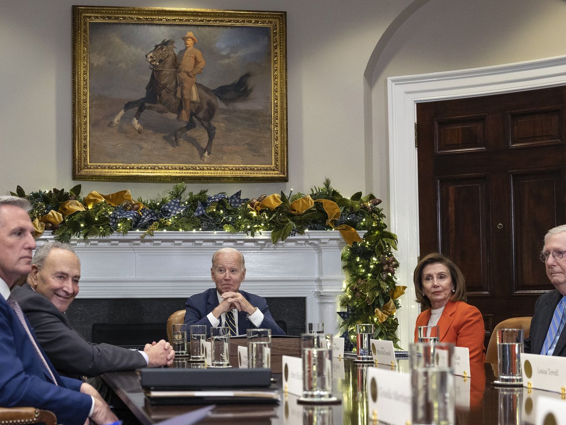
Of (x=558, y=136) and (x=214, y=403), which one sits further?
(x=558, y=136)

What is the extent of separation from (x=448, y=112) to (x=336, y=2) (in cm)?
121

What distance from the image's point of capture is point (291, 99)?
233 inches

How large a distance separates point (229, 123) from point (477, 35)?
1993mm

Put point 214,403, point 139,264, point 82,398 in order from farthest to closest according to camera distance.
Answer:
point 139,264 → point 82,398 → point 214,403

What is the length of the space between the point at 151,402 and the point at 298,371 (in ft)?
1.22

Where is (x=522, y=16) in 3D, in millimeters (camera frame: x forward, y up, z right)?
(5742, 1438, 1760)

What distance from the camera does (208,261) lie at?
5.53 metres

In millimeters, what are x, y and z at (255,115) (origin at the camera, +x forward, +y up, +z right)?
(5798, 738, -211)

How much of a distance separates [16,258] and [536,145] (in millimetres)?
4286

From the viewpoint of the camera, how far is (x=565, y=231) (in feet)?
10.6

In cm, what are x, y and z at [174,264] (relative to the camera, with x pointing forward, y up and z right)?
(550, -38, -79)

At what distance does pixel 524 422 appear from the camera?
151 cm

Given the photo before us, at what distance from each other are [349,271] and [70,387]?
11.2 ft

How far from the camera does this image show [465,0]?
5.92 meters

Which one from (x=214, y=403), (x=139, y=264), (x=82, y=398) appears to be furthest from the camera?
(x=139, y=264)

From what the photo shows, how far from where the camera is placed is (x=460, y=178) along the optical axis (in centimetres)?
584

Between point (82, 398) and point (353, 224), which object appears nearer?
point (82, 398)

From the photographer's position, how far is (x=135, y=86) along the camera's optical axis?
5.64m

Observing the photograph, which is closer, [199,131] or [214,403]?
[214,403]

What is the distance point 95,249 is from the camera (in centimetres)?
538

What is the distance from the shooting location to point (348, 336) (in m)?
5.51

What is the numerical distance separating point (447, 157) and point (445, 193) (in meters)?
0.27
